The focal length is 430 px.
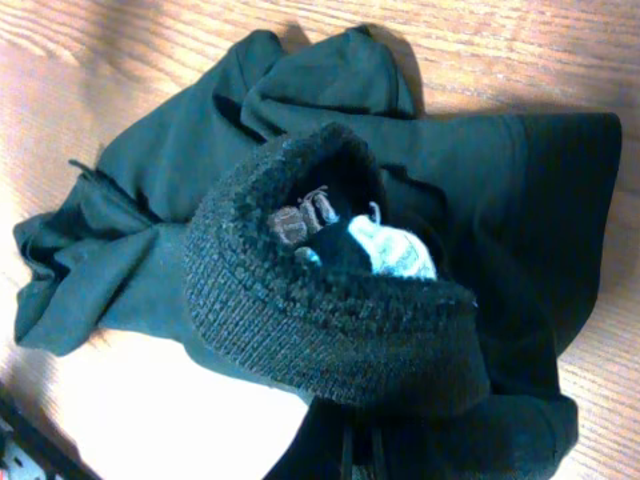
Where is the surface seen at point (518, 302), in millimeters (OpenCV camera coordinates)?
(110, 35, 232)

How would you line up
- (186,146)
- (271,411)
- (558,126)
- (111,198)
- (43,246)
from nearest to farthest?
(271,411) < (558,126) < (186,146) < (111,198) < (43,246)

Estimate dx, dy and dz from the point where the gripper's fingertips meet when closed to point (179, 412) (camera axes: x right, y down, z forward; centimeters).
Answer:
(-13.3, 12.0, 30.4)

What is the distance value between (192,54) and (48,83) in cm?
21.1

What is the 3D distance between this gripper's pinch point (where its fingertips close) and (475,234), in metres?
0.18

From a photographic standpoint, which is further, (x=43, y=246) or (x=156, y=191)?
(x=43, y=246)

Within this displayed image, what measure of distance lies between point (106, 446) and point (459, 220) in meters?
0.41

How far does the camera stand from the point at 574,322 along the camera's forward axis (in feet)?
0.78

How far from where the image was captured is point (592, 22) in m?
0.24

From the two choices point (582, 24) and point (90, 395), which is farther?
point (90, 395)

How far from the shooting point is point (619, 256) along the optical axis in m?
0.23

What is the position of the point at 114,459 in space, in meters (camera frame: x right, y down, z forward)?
(-0.201, 0.215, 0.442)

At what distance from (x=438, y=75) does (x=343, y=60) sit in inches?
2.67

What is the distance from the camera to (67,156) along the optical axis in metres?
0.48

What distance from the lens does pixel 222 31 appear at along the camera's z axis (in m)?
0.38

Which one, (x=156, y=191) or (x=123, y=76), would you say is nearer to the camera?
(x=156, y=191)

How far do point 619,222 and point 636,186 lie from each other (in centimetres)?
2.2

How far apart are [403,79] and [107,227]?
0.29 meters

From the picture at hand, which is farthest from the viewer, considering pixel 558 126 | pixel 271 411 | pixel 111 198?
pixel 111 198

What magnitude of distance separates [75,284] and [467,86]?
37.4 centimetres

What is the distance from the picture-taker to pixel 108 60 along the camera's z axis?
44.9 centimetres

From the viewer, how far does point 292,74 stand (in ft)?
1.05

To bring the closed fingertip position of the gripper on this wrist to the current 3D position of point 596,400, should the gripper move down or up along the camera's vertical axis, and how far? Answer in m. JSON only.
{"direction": "down", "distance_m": 0.059}

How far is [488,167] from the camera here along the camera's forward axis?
25.0cm

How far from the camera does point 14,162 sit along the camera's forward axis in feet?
1.73

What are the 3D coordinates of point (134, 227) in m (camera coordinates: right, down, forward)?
(-0.162, -0.011, 0.395)

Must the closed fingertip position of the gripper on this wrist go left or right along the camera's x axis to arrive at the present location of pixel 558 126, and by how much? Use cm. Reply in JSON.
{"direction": "right", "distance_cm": 12.7}
